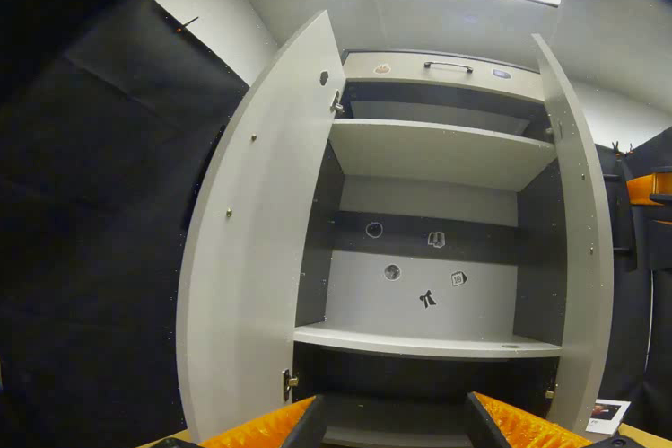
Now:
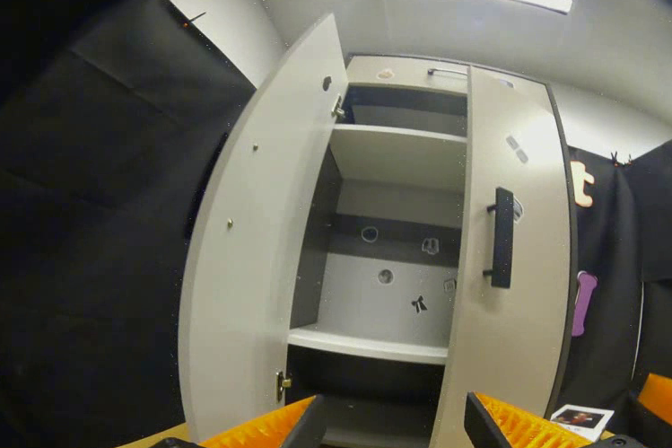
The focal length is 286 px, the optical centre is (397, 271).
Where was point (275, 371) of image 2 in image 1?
[281, 369]
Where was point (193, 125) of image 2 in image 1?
[191, 128]
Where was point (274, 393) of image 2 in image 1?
[280, 392]
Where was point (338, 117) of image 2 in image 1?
[337, 112]
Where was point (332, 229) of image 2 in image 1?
[336, 226]
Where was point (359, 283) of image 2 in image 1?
[365, 279]
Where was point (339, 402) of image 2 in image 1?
[348, 401]
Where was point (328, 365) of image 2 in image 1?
[337, 363]
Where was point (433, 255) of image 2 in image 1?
[440, 248]
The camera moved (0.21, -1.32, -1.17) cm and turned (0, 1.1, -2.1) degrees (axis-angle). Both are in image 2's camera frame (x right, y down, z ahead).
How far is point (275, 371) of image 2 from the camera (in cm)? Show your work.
Match in image 1: (281, 369)
Lens distortion: too large to triangulate
Depth ≈ 36.6 cm
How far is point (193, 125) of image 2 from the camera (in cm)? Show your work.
Match in image 1: (191, 128)
Lens distortion: too large to triangulate
Depth ≈ 67.6 cm
